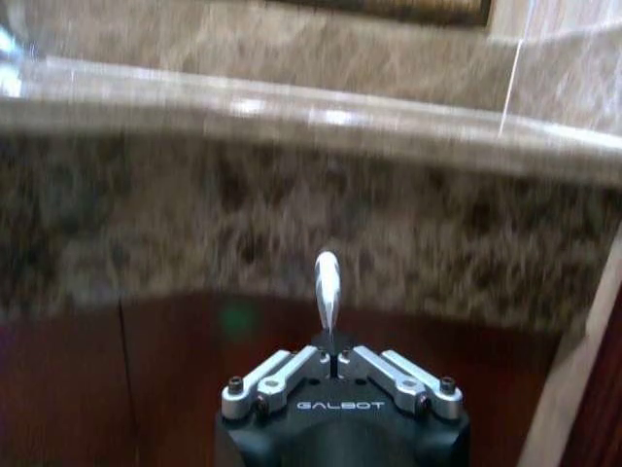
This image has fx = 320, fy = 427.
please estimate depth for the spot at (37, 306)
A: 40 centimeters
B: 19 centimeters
A
